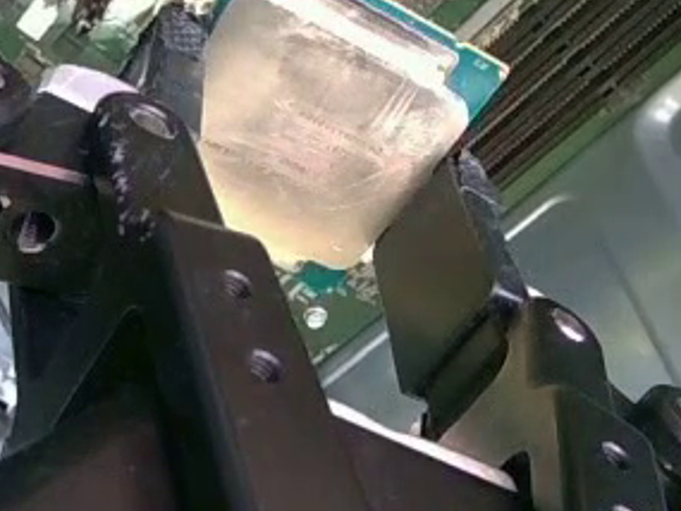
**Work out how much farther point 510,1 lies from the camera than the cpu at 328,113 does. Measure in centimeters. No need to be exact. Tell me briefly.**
11 cm, approximately.

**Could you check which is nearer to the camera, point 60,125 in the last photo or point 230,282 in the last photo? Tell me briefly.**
Point 230,282 in the last photo is nearer the lens.

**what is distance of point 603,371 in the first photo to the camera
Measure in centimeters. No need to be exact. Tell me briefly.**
It's 12 cm away.

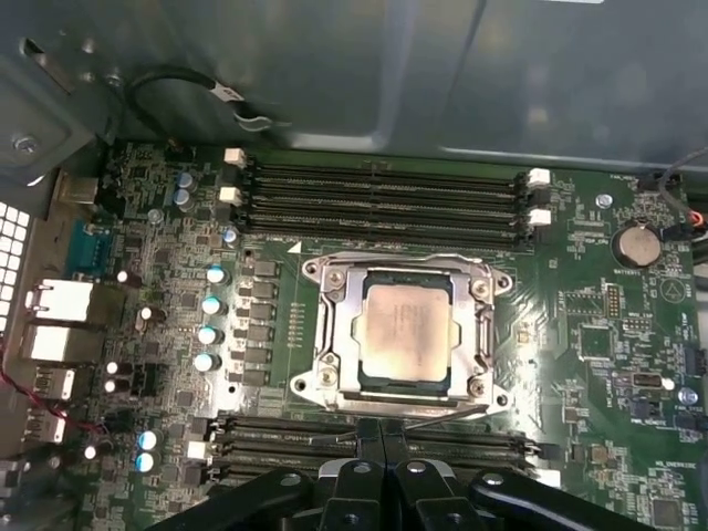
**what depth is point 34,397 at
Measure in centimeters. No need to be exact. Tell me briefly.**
Maybe 17 cm.

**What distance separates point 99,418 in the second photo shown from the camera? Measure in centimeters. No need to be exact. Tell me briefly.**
Point 99,418 in the second photo shown sits about 20 cm away.

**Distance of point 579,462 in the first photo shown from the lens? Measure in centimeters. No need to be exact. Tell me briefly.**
About 9 cm from the camera.

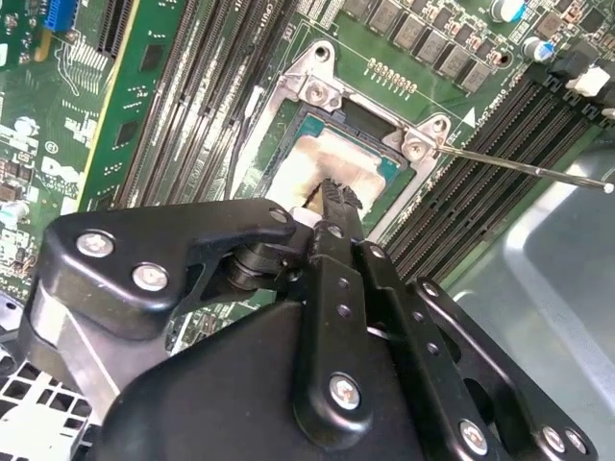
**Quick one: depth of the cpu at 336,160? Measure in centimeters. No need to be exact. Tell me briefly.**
The depth is 16 cm.

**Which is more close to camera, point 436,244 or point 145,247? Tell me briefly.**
Point 145,247 sits closer.

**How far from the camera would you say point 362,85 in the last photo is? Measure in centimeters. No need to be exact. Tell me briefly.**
It's about 15 cm away.

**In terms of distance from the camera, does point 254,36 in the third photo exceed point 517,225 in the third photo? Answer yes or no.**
no

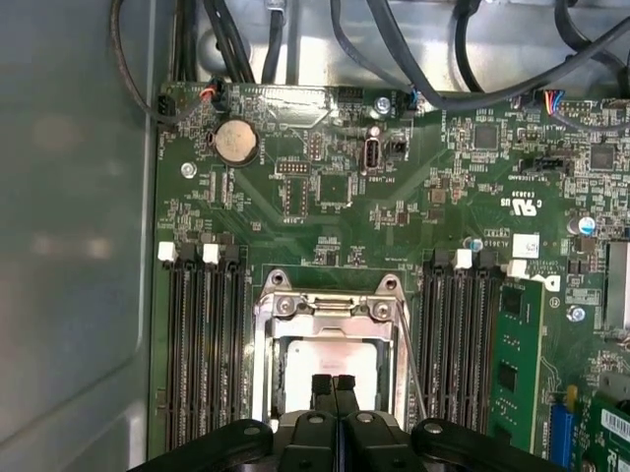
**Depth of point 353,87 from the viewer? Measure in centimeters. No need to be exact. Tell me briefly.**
It's about 19 cm away.

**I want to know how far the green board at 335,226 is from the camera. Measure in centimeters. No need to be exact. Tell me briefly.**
Close to 19 cm.

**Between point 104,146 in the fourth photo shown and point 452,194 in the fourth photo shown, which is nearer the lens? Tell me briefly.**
It's point 104,146 in the fourth photo shown.

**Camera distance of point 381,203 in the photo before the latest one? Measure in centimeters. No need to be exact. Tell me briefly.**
I'd say 17 cm.

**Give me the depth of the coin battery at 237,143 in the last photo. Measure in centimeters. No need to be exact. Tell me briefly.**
It's about 19 cm away.

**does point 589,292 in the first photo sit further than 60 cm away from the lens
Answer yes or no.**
no

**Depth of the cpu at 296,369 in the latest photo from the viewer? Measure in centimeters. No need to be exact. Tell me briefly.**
Roughly 19 cm from the viewpoint.

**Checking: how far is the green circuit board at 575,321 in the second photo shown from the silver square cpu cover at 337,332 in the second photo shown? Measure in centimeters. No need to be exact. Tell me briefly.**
Around 12 cm, point to point.

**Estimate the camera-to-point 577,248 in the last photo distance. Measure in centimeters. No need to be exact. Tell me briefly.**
It's roughly 19 cm from the lens.

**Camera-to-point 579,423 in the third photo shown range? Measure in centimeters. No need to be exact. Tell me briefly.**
Around 12 cm.

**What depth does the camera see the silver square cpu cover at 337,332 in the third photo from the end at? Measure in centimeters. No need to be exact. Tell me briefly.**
It's roughly 20 cm from the lens.

